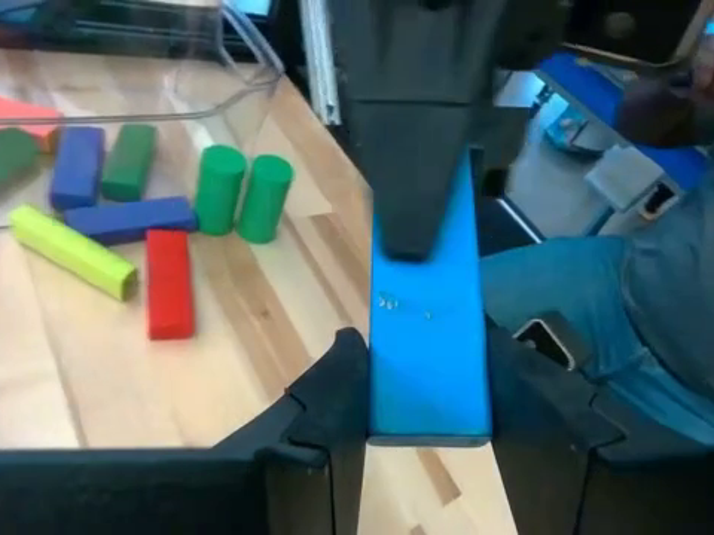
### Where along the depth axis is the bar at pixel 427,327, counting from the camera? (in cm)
9.9 cm

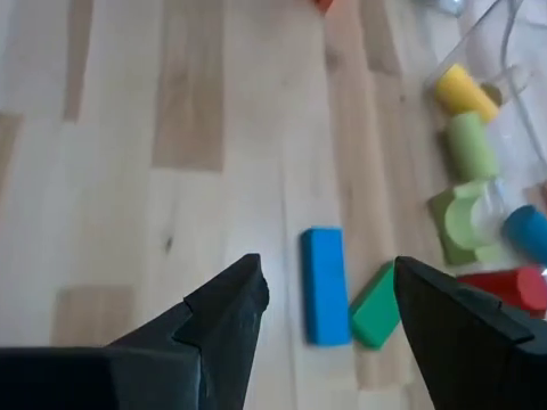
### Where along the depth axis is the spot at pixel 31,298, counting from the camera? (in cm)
19.6 cm

